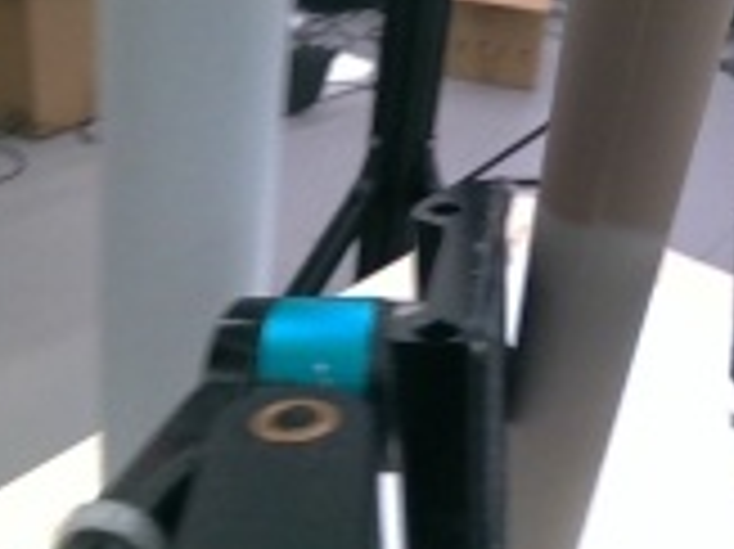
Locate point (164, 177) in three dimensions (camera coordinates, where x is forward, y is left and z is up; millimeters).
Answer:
(105, 20, 10)

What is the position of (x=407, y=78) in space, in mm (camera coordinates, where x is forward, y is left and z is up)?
(1488, -66, 299)

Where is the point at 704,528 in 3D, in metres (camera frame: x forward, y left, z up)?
(0.476, -0.170, -0.128)

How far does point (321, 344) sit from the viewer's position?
3.15 inches

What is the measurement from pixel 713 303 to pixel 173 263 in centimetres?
61.7

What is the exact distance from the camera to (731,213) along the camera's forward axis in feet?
7.63

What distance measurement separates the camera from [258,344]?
0.08 metres

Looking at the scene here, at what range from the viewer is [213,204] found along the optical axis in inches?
4.26

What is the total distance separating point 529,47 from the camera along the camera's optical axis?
9.285ft

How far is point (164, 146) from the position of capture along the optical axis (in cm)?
10.4

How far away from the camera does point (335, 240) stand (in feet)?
5.31

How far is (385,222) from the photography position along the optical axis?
62.86 inches

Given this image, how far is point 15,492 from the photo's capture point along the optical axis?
495 mm
